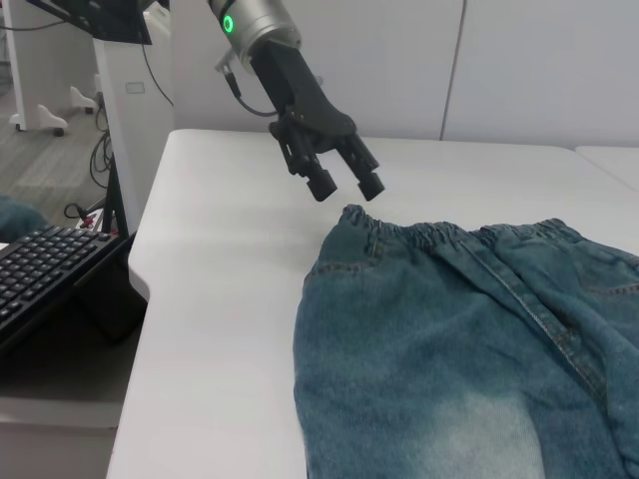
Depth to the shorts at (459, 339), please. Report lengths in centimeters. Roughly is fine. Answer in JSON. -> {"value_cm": 43}
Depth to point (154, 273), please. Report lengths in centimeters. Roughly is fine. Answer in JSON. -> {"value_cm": 49}
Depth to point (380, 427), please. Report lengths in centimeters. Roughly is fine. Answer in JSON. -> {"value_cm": 35}
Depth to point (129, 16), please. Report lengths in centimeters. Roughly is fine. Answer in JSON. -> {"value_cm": 142}
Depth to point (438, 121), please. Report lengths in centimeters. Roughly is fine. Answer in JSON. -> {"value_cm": 87}
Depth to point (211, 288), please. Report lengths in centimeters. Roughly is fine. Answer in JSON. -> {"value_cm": 47}
